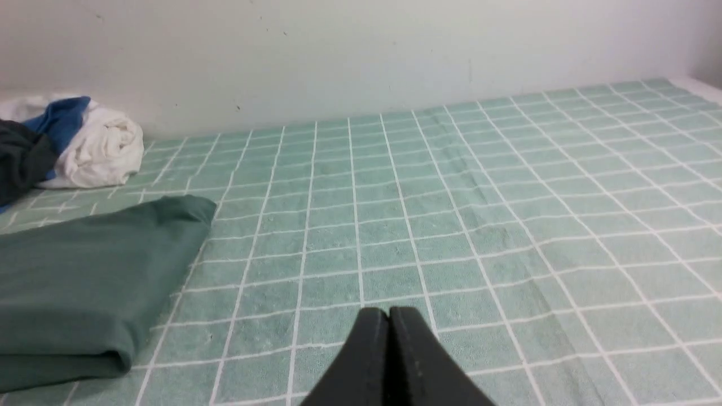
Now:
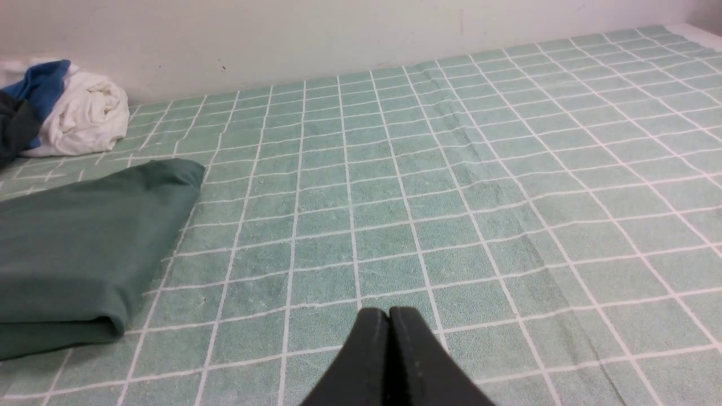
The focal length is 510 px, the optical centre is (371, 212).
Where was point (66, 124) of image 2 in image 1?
[82, 157]
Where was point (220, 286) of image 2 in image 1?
[227, 323]
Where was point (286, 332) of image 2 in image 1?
[291, 372]
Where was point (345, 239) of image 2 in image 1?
[352, 279]
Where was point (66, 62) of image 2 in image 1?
[86, 98]
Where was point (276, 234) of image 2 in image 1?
[284, 272]
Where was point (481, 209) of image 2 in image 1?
[488, 253]
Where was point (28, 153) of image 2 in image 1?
[43, 185]
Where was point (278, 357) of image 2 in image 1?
[283, 398]
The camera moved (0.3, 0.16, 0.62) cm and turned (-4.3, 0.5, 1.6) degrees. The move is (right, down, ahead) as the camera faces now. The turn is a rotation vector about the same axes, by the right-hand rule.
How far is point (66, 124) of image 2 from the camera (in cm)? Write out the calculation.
Match in image 1: (82, 157)
Lens distortion: small
Without the rotation = (82, 157) rotated by (4.3, -0.5, -1.6) degrees = (71, 126)
Shift in x = 71 − 66 = 5 px, too small to triangulate
Depth ≈ 65.2 cm
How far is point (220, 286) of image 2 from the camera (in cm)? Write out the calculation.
Match in image 1: (227, 323)
Lens distortion: small
Without the rotation = (227, 323) rotated by (4.3, -0.5, -1.6) degrees = (227, 288)
Shift in x = 227 − 220 = 7 px, too small to triangulate
Depth ≈ 37.6 cm
